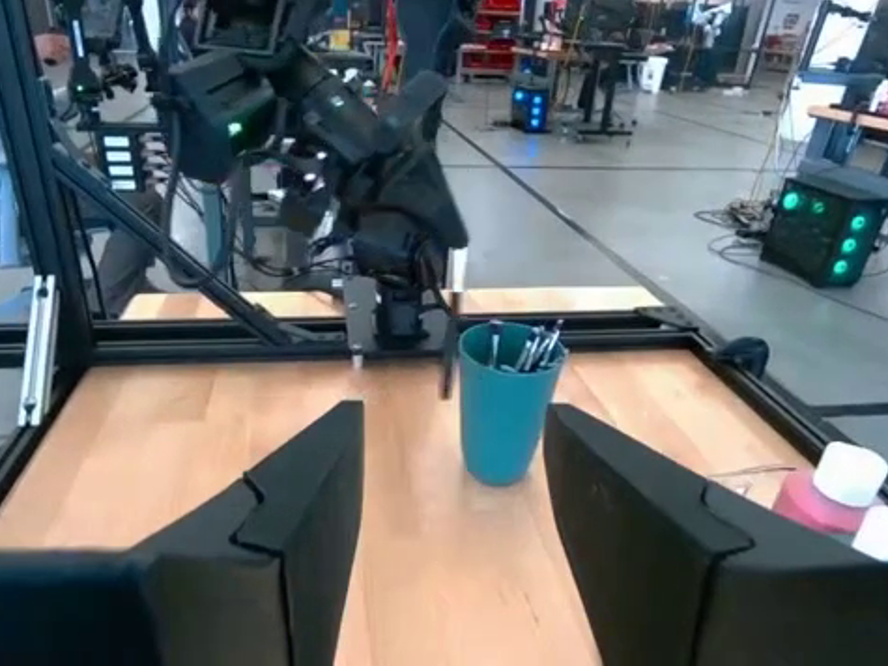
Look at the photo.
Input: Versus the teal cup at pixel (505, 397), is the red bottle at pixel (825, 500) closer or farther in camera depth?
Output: Closer.
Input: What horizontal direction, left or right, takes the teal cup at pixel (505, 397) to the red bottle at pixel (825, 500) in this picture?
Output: Right.
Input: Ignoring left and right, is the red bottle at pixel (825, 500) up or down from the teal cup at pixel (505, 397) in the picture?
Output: Down.
